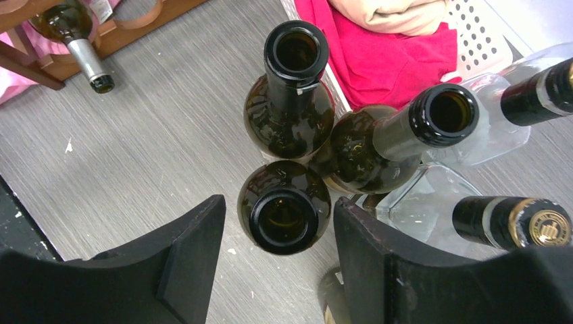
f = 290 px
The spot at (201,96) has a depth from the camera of 427 mm.
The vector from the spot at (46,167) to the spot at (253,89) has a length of 379 mm.
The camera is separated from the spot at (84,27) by 392 mm.
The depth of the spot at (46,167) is 418 mm.
